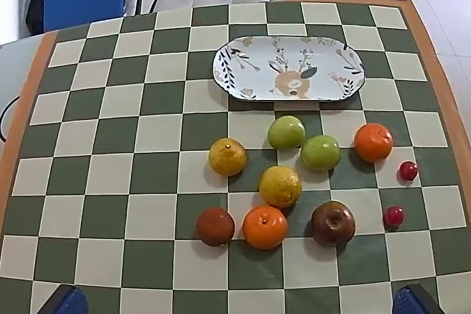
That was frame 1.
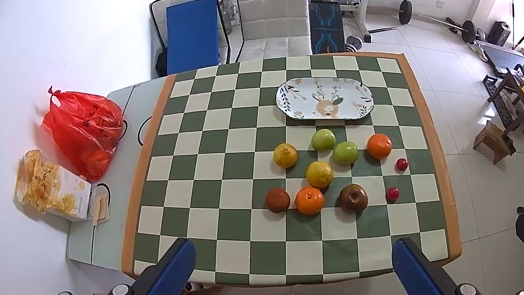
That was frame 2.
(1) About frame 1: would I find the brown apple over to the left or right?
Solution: Right
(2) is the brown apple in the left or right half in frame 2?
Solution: Right
